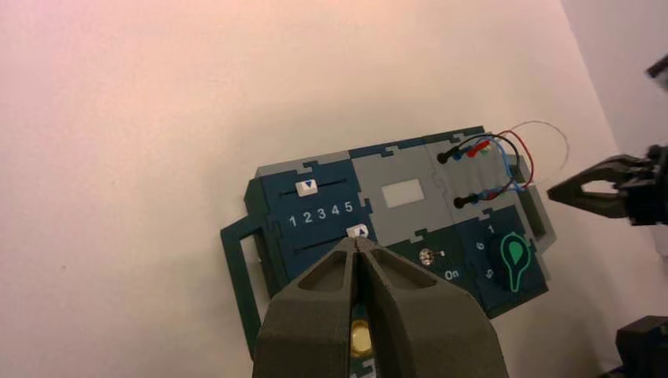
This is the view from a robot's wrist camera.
Is it the case that pixel x=26, y=332 is closer to the camera than pixel x=106, y=32? yes
Is it the case that pixel x=478, y=238 is closer to the camera than pixel x=595, y=40? yes
Is it the case that pixel x=191, y=57 is closer to the camera than pixel x=612, y=97? yes
From the camera, how far is pixel x=220, y=272? about 0.374 m
